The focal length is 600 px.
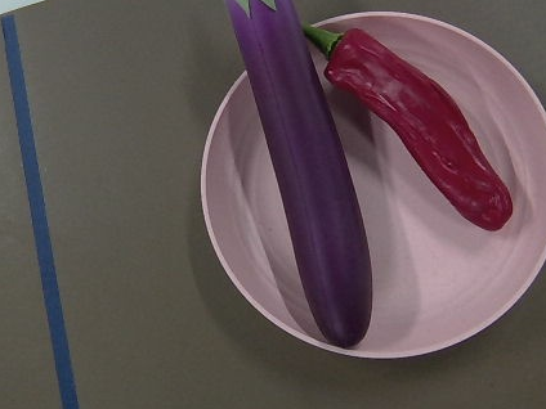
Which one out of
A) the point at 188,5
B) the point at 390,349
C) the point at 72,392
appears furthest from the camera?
the point at 188,5

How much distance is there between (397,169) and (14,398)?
26.9 centimetres

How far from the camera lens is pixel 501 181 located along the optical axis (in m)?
0.321

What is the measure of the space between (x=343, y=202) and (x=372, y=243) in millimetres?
44

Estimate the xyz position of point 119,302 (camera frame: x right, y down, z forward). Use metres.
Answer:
(-0.094, 0.060, 0.370)

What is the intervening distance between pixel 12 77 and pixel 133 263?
6.28 inches

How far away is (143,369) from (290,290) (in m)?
0.101

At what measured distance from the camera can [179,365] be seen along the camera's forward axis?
1.173 feet

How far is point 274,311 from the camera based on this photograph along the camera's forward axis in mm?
331

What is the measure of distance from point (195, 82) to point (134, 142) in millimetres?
55

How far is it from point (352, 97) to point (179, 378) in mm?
198

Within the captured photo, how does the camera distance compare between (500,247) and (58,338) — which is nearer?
(500,247)

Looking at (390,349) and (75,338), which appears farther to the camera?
(75,338)

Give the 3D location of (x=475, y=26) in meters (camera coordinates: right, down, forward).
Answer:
(0.127, -0.112, 0.369)

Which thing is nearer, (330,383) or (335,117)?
(330,383)

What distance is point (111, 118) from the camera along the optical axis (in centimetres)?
39.6

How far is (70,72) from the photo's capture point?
1.336 ft

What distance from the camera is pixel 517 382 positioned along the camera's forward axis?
12.86 inches

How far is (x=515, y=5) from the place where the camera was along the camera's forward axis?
36.8 centimetres

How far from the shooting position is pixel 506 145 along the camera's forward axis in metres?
0.345

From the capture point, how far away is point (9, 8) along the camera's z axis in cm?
54.5

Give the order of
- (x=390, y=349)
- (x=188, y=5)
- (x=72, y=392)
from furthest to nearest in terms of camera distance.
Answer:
(x=188, y=5)
(x=72, y=392)
(x=390, y=349)

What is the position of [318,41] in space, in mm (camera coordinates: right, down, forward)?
(26, -94, 343)
